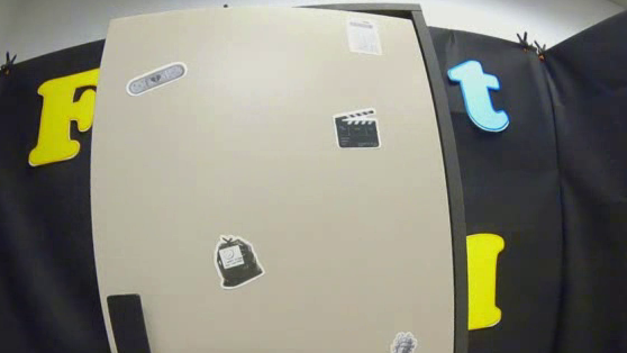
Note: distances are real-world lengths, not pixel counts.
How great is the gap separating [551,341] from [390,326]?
981 mm

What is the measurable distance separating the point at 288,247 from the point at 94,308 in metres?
0.729

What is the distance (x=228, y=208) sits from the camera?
0.348m

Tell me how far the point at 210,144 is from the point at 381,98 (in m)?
0.192

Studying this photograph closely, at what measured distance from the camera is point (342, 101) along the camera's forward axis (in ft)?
1.293

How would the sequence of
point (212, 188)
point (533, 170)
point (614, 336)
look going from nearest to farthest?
1. point (212, 188)
2. point (614, 336)
3. point (533, 170)

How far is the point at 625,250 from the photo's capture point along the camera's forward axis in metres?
0.735

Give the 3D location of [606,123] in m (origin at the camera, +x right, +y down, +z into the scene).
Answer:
(0.840, -0.235, 0.819)

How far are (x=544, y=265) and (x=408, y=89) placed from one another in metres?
0.908

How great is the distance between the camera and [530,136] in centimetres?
103.0

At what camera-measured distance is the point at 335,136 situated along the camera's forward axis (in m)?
0.384

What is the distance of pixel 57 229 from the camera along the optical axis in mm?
800

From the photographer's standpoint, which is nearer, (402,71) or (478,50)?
(402,71)

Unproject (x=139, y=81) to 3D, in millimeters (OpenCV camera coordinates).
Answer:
(-180, -124, 352)

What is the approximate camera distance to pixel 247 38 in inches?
15.32

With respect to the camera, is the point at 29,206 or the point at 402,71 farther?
the point at 29,206

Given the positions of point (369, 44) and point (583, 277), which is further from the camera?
point (583, 277)

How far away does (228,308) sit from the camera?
12.82 inches

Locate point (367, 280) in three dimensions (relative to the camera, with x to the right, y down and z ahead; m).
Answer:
(0.056, 0.119, 0.355)

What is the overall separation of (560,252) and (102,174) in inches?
47.41

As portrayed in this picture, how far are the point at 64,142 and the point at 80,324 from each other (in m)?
0.574

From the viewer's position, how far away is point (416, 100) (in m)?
0.403

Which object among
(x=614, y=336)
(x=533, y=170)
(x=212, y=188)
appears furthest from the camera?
(x=533, y=170)
